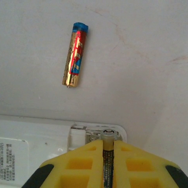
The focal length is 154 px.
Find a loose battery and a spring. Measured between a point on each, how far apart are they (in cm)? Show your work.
Loose battery: at (75, 54), depth ≈ 9.9 cm
Spring: at (93, 135), depth ≈ 9.4 cm
Gap across the image ≈ 5.2 cm
Depth gap = 9.9 - 9.4 = 0.5 cm
Straight-line distance = √(gap across the image² + depth gap²) = √(5.2² + 0.5²) = 5.2 cm
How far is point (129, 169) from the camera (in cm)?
6.6
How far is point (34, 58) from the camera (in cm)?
11.0
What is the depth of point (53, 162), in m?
0.065
